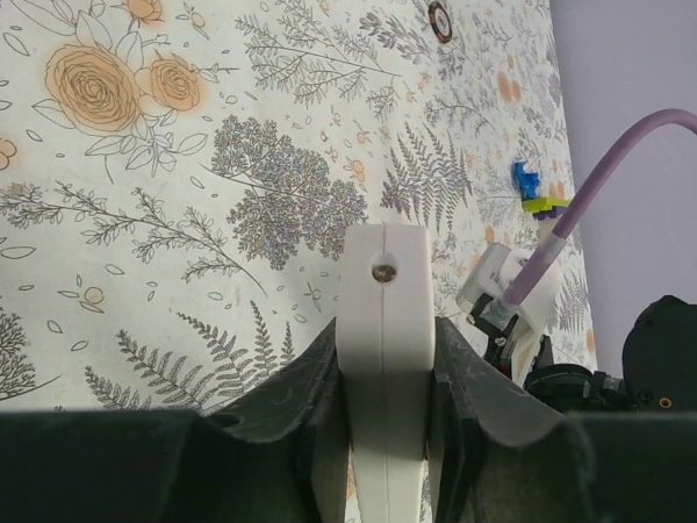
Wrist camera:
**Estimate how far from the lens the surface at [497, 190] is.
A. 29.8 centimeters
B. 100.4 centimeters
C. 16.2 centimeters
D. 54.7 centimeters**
D. 54.7 centimeters

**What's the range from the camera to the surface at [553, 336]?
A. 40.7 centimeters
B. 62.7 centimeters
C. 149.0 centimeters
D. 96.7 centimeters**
B. 62.7 centimeters

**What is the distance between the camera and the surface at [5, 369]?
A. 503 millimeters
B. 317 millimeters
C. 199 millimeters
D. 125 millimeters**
C. 199 millimeters

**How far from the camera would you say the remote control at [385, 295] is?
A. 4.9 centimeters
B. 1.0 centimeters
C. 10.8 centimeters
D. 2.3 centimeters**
C. 10.8 centimeters

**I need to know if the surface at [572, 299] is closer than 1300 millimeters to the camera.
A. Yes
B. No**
A. Yes

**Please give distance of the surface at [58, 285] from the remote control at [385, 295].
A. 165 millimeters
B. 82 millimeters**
A. 165 millimeters

